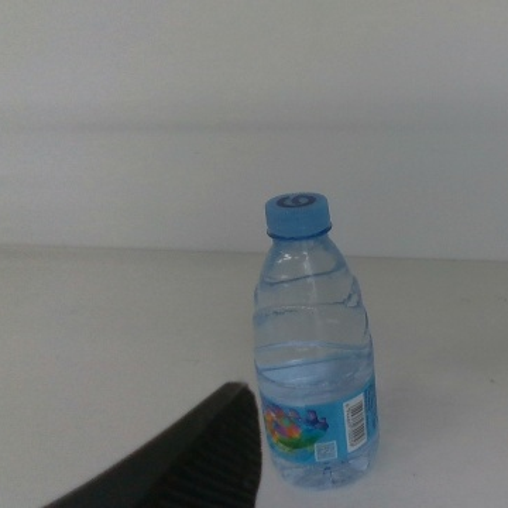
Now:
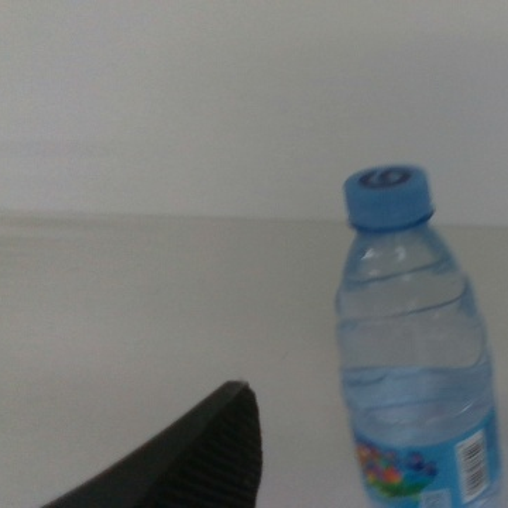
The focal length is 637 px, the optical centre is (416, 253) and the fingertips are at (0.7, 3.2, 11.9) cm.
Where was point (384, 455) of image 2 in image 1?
[287, 414]
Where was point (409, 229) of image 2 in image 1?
[313, 238]
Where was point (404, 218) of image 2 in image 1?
[309, 230]
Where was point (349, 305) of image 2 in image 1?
[264, 298]
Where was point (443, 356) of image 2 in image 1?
[336, 336]
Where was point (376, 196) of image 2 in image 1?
[289, 213]
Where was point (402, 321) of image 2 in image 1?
[306, 308]
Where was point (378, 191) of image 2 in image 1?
[291, 209]
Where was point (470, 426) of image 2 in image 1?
[355, 390]
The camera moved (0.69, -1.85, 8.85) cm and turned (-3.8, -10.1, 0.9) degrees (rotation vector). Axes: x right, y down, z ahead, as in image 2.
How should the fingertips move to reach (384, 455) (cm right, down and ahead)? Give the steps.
Same point in image 1: (287, 414)
Lens distortion: small
With the camera's turn undone = (287, 414) rotated by (3.8, 10.1, -0.9) degrees = (404, 368)
Disparity in y = 368 - 455 = -87 px
Pixels from centre = 368 - 253 = 115 px
Depth = (focal length · move down - pixels from centre · move ahead) / disparity = (637 · (-1.85) - 115 · 8.85) / (-87) = (-1178.45 - 1017.75) / (-87) = -2196.2 / (-87) = 25.2 cm
Right of the camera = (x - centre x) · depth / focal length = (384 - 416) · 25.2 / 637 = -1.3 cm
Down from the camera = (y - centre y) · depth / focal length = (455 - 253) · 25.2 / 637 = 8.0 cm
Offset = (right, down, depth) - fingertips = (-1.3, 8.0, 25.2) - (0.7, 3.2, 11.9) = (-2.0, 4.8, 13.3) cm
Would the fingertips close on that exact spot? no
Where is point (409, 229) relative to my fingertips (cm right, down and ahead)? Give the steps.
Same point in image 1: (313, 238)
Lens distortion: small
With the camera's turn undone = (313, 238) rotated by (3.8, 10.1, -0.9) degrees = (425, 197)
Disparity in y = 197 - 229 = -32 px
Pixels from centre = 197 - 253 = -56 px
Depth = (focal length · move down - pixels from centre · move ahead) / disparity = (637 · (-1.85) - (-56) · 8.85) / (-32) = (-1178.45 - (-495.6)) / (-32) = -682.85 / (-32) = 21.3 cm
Right of the camera = (x - centre x) · depth / focal length = (409 - 416) · 21.3 / 637 = -0.2 cm
Down from the camera = (y - centre y) · depth / focal length = (229 - 253) · 21.3 / 637 = -0.8 cm
Offset = (right, down, depth) - fingertips = (-0.2, -0.8, 21.3) - (0.7, 3.2, 11.9) = (-0.9, -4.0, 9.4) cm
Would the fingertips close on that exact spot? no
